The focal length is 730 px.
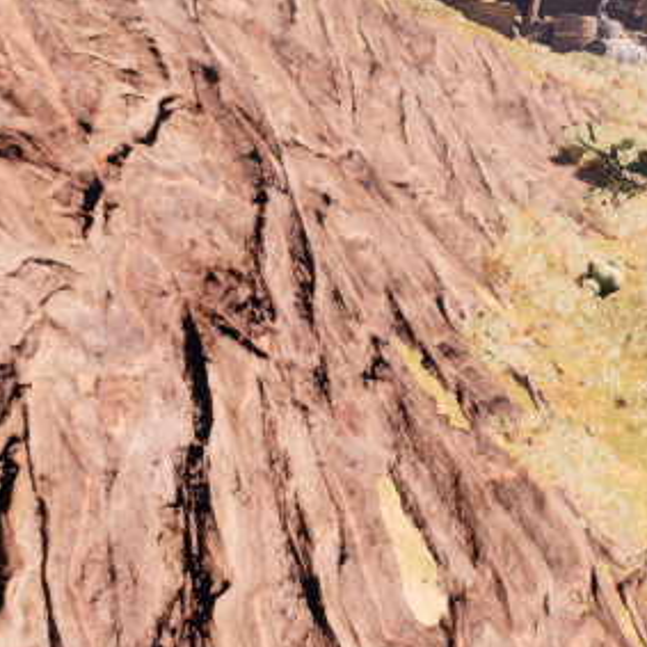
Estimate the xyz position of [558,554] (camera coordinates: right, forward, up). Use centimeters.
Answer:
(88, 300, -83)

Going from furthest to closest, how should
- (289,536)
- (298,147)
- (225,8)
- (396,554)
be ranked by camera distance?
1. (225,8)
2. (298,147)
3. (396,554)
4. (289,536)

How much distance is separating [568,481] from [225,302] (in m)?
1.87

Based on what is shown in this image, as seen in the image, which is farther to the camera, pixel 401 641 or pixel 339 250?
pixel 339 250

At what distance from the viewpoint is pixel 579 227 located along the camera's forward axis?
619cm

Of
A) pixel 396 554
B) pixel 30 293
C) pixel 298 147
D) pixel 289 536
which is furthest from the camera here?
pixel 298 147

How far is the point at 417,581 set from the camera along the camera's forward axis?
240 centimetres

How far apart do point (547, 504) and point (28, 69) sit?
2.57 meters

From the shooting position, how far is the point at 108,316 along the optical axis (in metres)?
1.88

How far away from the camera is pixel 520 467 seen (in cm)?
321

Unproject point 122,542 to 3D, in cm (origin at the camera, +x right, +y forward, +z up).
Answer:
(-42, 160, -44)

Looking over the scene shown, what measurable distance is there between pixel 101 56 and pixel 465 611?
88.1 inches

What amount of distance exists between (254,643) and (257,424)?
579mm

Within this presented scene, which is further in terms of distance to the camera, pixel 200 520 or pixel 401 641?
pixel 401 641

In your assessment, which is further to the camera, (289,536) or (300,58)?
(300,58)

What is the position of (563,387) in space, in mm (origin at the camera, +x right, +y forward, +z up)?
(1281, 4116, -304)

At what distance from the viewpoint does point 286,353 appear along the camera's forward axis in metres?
2.50

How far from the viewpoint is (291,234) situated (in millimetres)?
3001

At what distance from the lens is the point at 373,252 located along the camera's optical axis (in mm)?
4034

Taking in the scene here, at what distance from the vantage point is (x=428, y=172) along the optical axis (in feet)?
17.9

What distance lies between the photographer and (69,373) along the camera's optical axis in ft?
5.60

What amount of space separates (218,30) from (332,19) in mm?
1882

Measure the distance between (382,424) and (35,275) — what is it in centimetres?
140
